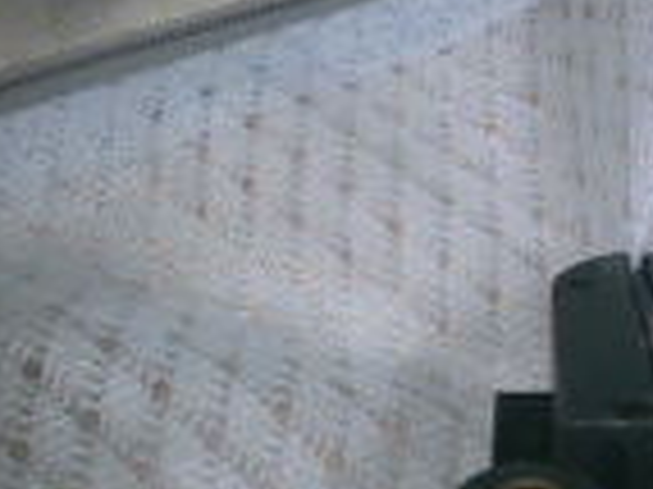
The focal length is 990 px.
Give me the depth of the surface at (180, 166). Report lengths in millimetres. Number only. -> 121
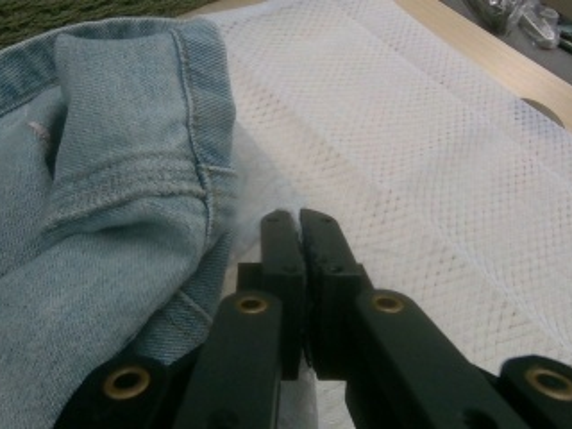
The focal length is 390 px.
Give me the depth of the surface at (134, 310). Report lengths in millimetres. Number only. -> 95
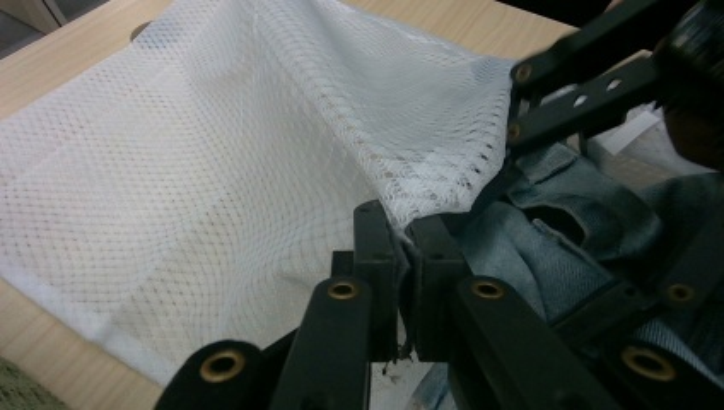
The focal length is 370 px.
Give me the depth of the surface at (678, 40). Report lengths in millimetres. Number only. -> 118
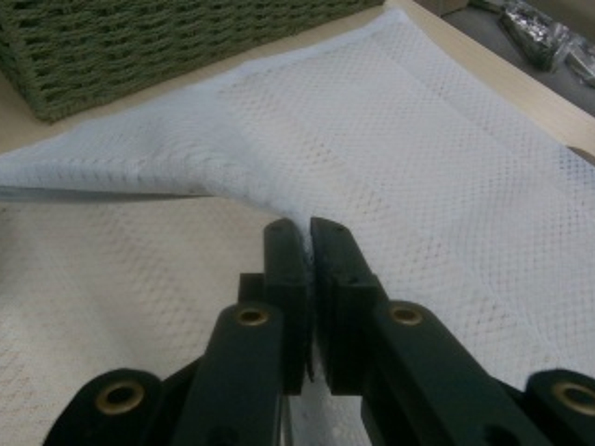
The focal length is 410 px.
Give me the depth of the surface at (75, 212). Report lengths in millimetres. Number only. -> 219
